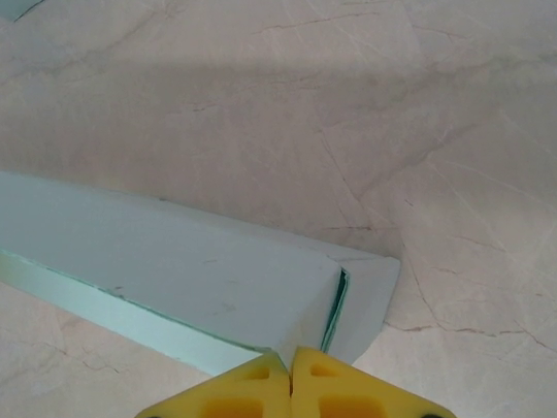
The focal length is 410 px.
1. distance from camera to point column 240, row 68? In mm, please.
240
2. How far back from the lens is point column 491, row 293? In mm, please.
181
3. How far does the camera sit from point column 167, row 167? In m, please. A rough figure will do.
0.26
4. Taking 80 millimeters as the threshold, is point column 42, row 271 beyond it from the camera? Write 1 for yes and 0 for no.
1
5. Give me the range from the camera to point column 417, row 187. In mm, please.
196
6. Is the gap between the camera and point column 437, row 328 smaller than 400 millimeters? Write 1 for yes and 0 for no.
1
